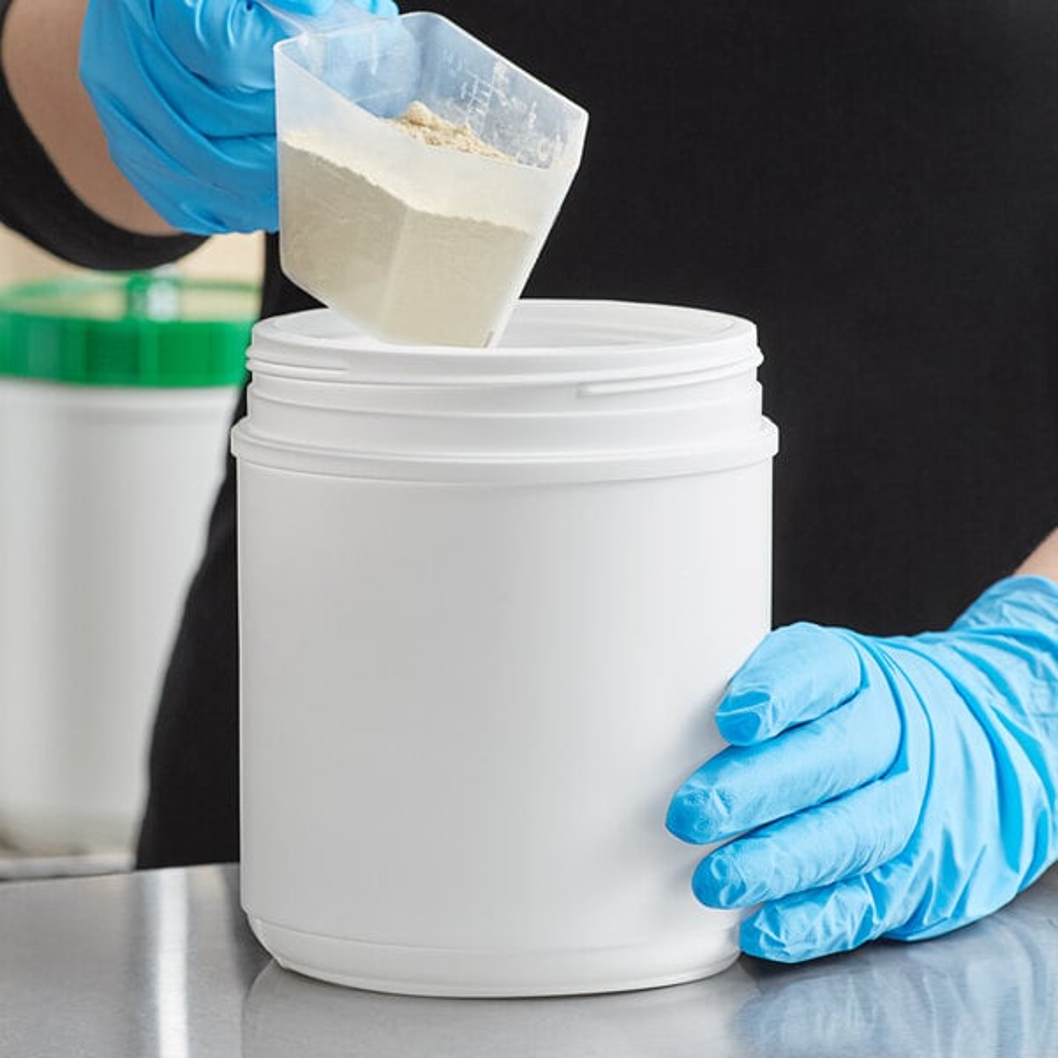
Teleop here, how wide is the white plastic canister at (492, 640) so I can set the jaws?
roughly 0.115 metres

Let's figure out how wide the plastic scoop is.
roughly 0.078 metres

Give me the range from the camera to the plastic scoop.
roughly 0.714 metres

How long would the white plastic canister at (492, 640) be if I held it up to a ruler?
roughly 0.165 metres

